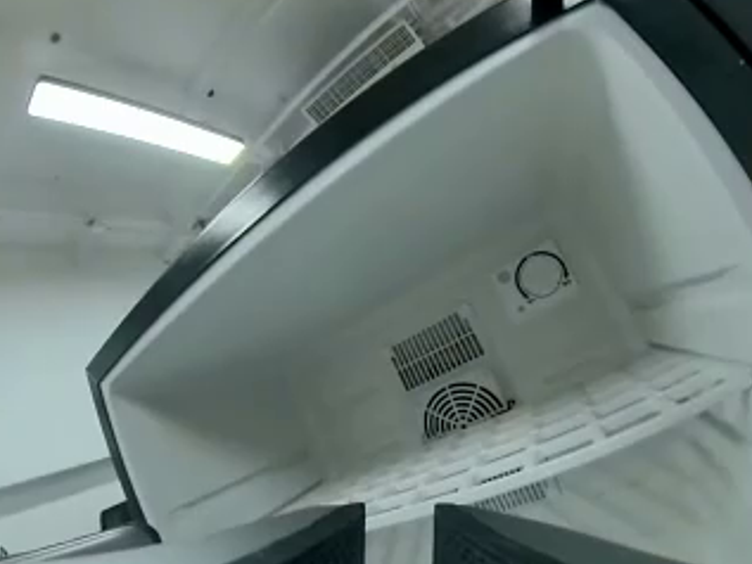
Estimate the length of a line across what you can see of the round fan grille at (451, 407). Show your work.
Actual size ≈ 6.7 cm
Edge pixels: (426, 418), (492, 391)
Size in pixels = sqrt((492 - 426)^2 + (418 - 391)^2) = 71 px
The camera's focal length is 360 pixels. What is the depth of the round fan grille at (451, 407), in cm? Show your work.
Distance from the camera = focal length * actual size / size in pixels = 360 * 6.7 / 71 = 34.0 cm
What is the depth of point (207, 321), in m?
0.210
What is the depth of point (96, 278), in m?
2.401
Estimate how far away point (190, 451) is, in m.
0.268
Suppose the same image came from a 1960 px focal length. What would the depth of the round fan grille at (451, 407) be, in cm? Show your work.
Distance from the camera = focal length * actual size / size in pixels = 1960 * 6.7 / 71 = 185.0 cm
